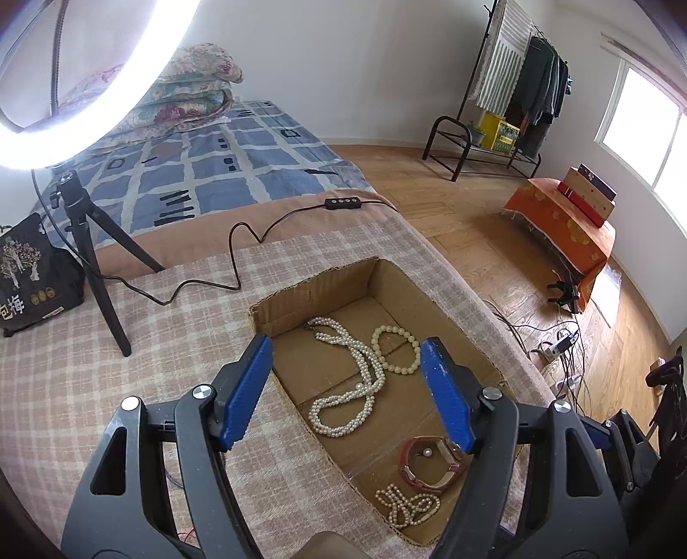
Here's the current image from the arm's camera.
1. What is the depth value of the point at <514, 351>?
0.30 metres
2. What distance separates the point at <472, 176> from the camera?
1.78 metres
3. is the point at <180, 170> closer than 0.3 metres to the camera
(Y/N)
N
